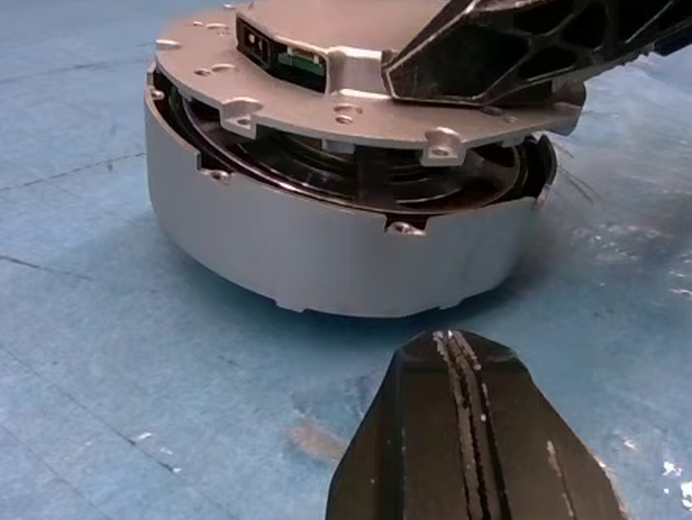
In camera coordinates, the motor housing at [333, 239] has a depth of 0.109 meters.
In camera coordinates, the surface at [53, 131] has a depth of 0.214 meters.
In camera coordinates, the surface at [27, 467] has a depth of 0.102 meters.
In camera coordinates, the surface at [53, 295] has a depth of 0.140 meters.
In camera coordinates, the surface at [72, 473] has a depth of 0.101 meters.
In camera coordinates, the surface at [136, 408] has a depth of 0.113 meters.
